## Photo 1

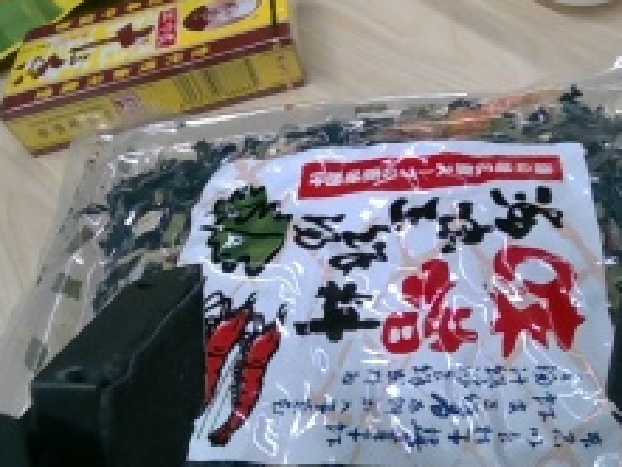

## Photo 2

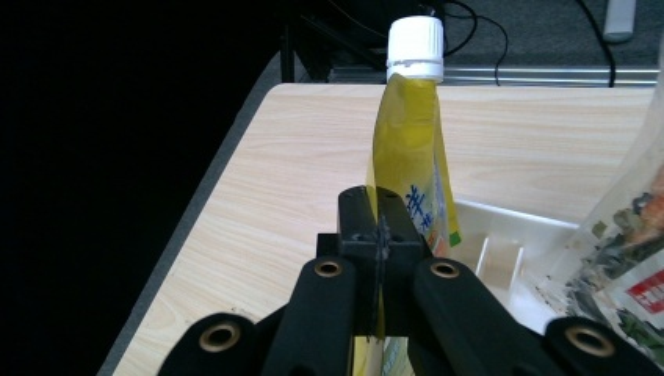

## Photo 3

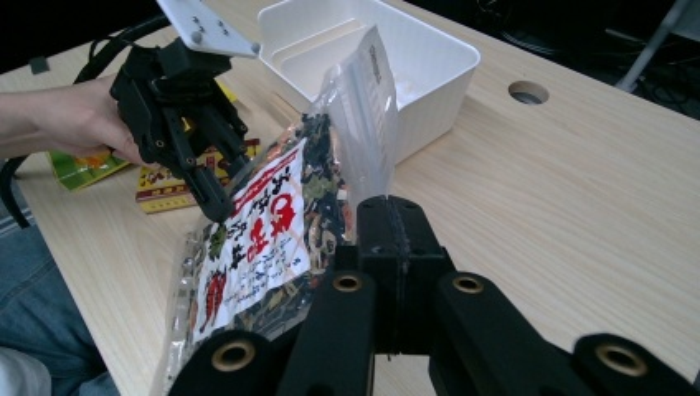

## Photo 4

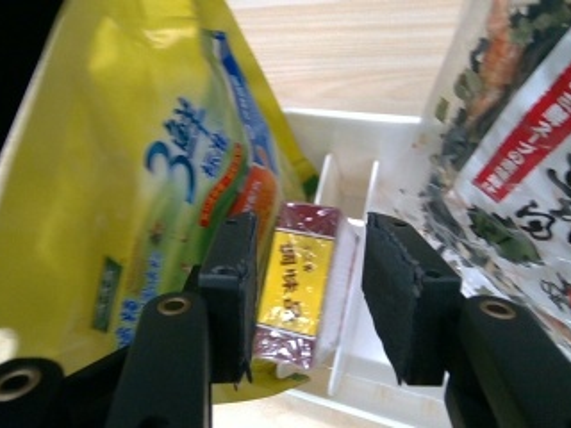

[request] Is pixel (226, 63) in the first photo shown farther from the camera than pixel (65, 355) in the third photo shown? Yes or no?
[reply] No
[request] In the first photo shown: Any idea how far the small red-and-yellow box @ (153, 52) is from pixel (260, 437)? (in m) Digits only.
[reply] 0.164
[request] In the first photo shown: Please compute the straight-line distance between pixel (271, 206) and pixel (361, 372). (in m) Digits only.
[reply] 0.064
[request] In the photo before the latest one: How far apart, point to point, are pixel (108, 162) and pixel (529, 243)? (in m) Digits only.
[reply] 0.427
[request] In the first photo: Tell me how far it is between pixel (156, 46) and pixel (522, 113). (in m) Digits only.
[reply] 0.145
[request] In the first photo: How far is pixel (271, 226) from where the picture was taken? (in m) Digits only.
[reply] 0.186
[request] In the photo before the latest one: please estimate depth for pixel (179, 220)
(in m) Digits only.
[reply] 0.348
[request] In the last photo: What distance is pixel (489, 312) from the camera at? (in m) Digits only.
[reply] 0.068
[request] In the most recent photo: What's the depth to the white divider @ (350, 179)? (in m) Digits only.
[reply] 0.246
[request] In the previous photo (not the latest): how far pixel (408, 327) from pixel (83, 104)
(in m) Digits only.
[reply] 0.282
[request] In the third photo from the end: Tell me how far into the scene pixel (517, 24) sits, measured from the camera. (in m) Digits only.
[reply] 1.221
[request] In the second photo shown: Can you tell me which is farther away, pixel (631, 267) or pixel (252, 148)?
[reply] pixel (252, 148)
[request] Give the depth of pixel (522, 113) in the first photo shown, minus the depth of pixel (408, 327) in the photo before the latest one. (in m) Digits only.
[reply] 0.114
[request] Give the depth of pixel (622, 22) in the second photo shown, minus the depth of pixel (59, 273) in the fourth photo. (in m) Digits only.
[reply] 0.936
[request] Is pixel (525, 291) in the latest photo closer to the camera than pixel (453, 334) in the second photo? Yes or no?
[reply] No
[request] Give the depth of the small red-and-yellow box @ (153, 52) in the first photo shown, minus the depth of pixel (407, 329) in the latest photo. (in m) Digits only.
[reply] 0.171
